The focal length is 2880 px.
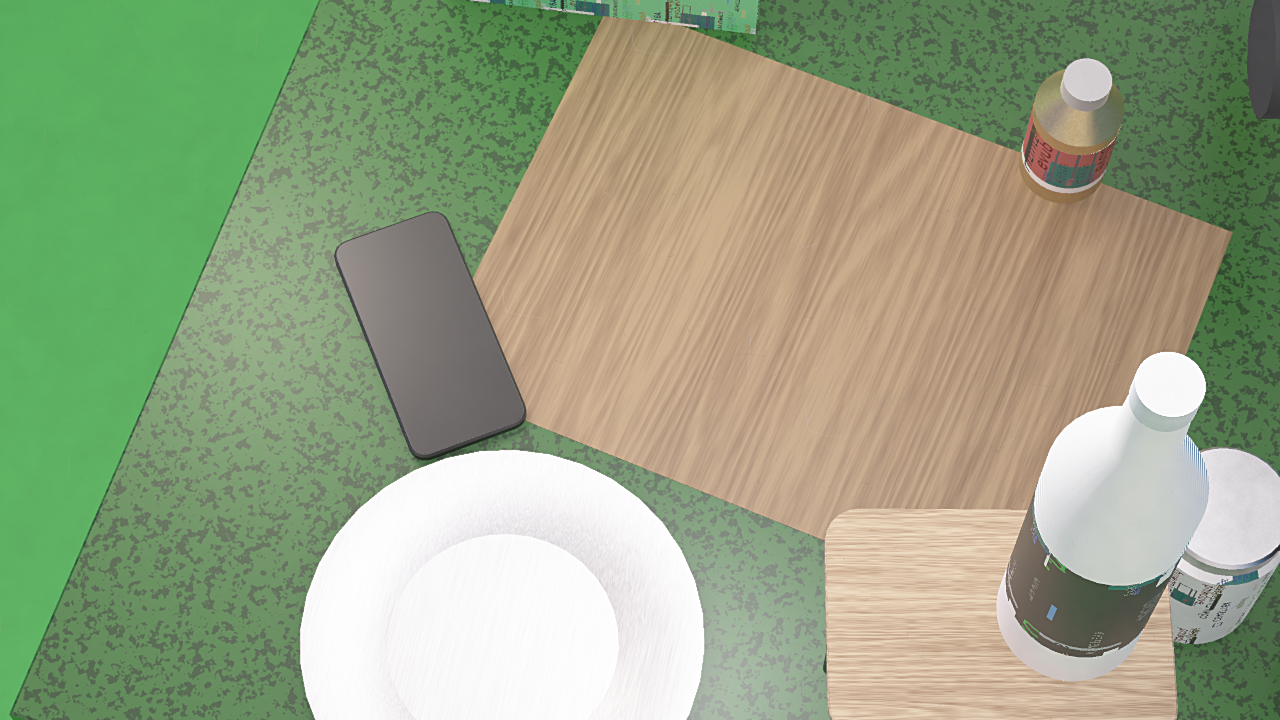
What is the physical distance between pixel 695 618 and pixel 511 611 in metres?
0.112

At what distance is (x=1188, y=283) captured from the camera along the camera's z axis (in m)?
1.838

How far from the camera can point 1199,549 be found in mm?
1625

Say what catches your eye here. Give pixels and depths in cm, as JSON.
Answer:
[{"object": "bottle", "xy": [1107, 526], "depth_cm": 130.0}]

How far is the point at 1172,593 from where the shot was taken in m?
1.675

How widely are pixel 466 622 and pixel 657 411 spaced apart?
0.596 feet

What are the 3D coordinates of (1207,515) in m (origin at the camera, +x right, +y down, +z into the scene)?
(0.322, 0.088, 1.633)

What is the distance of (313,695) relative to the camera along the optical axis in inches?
67.41

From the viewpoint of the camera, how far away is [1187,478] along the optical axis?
4.239 feet

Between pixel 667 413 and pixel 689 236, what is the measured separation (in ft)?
0.407

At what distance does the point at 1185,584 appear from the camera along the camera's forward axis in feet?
5.425

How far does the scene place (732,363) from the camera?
181.4cm

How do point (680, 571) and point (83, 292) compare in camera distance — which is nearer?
point (680, 571)

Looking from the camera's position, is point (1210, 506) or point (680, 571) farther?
point (680, 571)

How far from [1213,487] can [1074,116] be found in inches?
10.59

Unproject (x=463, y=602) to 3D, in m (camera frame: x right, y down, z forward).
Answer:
(-0.107, 0.147, 1.746)

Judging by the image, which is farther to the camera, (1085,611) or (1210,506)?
(1210,506)

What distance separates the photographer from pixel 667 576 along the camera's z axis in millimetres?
1745
